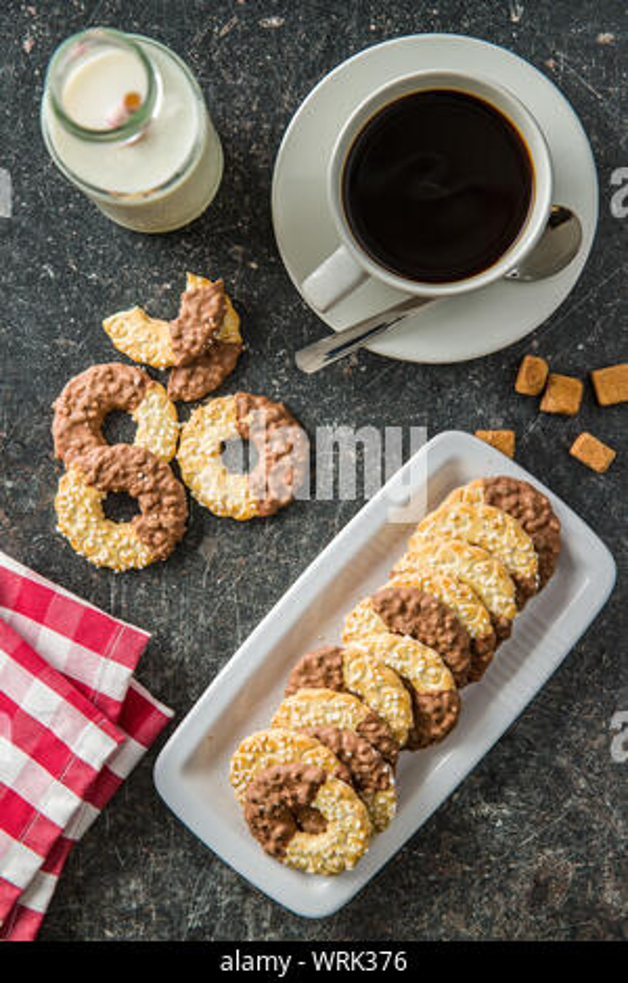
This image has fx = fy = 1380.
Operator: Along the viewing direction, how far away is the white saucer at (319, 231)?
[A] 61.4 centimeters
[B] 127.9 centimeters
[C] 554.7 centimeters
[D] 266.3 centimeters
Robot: A
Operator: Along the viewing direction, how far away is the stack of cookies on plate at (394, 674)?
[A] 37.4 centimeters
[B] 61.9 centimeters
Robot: B
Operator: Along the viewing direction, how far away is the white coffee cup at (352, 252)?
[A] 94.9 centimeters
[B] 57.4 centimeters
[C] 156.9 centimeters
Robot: B
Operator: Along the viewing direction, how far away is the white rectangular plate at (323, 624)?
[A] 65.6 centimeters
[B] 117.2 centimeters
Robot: A
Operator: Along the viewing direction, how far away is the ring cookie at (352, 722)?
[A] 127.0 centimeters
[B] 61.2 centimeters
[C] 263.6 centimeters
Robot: B
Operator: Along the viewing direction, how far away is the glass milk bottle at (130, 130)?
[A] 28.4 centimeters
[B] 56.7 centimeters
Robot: B
